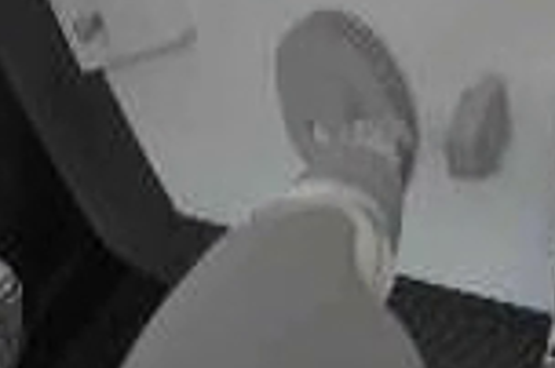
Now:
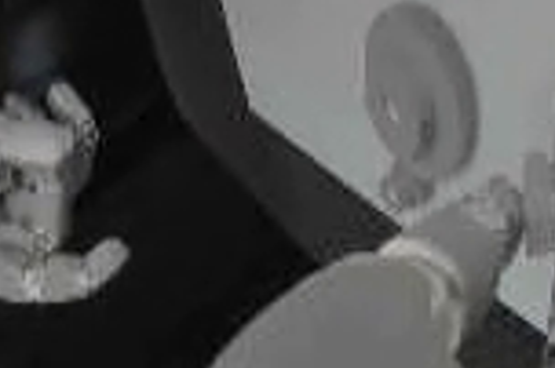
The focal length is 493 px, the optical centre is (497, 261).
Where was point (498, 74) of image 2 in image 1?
[422, 47]
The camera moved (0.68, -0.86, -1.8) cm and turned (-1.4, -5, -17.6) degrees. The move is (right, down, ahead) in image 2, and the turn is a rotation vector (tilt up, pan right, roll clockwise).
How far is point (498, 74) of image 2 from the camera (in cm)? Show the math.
Match in image 1: (422, 47)
Lens distortion: too large to triangulate
Estimated depth ≈ 16.7 cm
